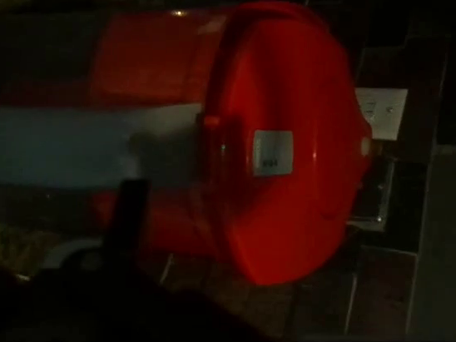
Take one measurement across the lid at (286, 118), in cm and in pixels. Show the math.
True size ≈ 14.3 cm
Endpoints: (277, 2), (299, 277)
Apparent size = sqrt((299 - 277)^2 + (277 - 2)^2) = 276 px
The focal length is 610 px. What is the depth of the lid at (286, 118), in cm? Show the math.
Distance = focal length * true size / apparent size = 610 * 14.3 / 276 = 31.6 cm
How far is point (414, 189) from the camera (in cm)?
59.8
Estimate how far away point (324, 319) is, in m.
0.544
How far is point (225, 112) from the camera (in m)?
0.263
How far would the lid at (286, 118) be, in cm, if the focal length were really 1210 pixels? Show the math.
Distance = focal length * true size / apparent size = 1210 * 14.3 / 276 = 62.7 cm
